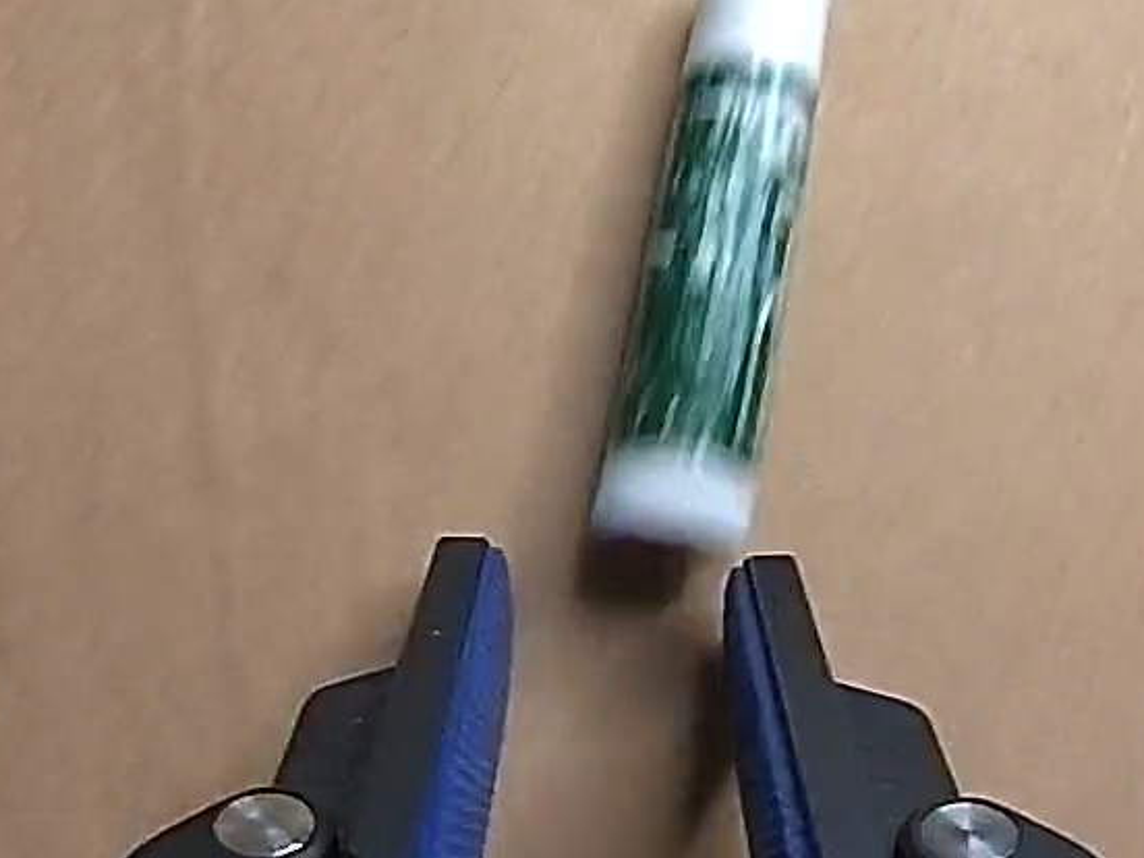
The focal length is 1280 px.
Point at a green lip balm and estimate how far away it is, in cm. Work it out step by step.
Position in the image: (705, 326)
Opposite edges: (653, 227), (790, 249)
Size in pixels = √((790 - 653)² + (249 - 227)²) = 139 px
Actual size ≈ 1.4 cm
Depth = focal length × actual size / size in pixels = 1280 × 1.4 / 139 = 12.9 cm
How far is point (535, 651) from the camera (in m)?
0.124
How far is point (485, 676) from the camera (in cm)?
10.6
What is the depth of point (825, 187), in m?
0.149
